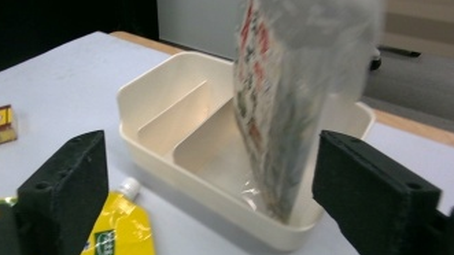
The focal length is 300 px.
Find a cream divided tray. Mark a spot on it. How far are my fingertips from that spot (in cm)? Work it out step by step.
Where the fingertips would meet: pixel (209, 146), depth ~ 11.2 cm
Cream divided tray: pixel (207, 173), depth ~ 34.3 cm
Ahead = object depth - fingertip depth = 34.3 - 11.2 = 23.1 cm
Right of the fingertips ~ 1.7 cm
Down from the fingertips ~ 4.5 cm
Total distance = sqrt(ahead**2 + right**2 + down**2) = sqrt(23.1**2 + 1.7**2 + 4.5**2) = 23.6 cm
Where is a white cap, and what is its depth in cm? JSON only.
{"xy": [129, 188], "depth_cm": 30.9}
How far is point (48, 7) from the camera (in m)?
1.424
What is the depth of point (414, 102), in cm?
142.3
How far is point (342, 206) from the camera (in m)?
0.084
